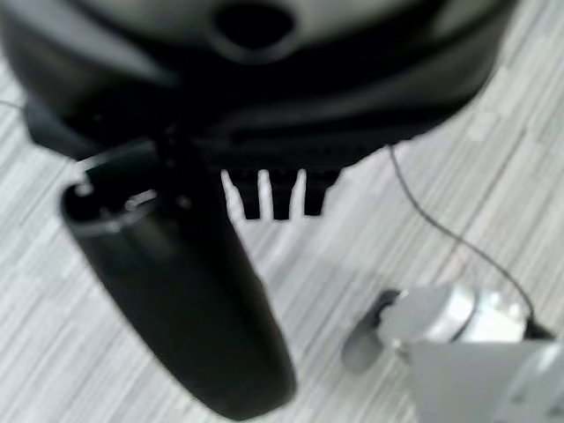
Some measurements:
For this image, is the camera closer to pixel <350, 387> or not, when compared with pixel <61, 170>?

Yes.

Guess how far pixel <11, 54> is from the lens. A rough figure will do.

Roughly 4 centimetres.

closest to cam between pixel <227, 317> and pixel <404, 370>?

Pixel <227, 317>.

Which is the far one, pixel <79, 375> or pixel <49, 144>?

Pixel <79, 375>.

Taking depth into account, what's the distance between pixel <61, 170> and pixel <49, 144>? A rough figure will do.

Roughly 85 centimetres.

